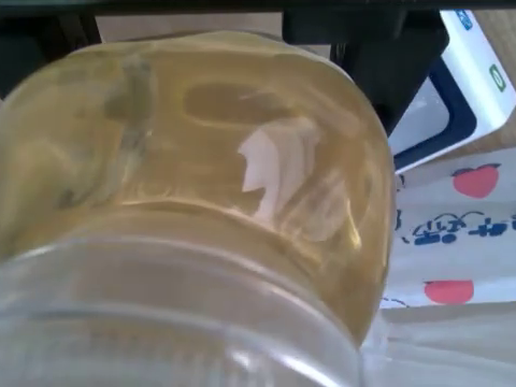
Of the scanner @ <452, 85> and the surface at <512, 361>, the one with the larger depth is the surface at <512, 361>.
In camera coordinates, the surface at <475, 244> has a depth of 8.4 inches.
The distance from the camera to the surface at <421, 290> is 8.4 inches.
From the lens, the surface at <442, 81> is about 8.6 inches away.
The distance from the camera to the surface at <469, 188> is 9.6 inches.
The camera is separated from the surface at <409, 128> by 9.5 inches.
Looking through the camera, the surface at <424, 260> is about 8.8 inches away.
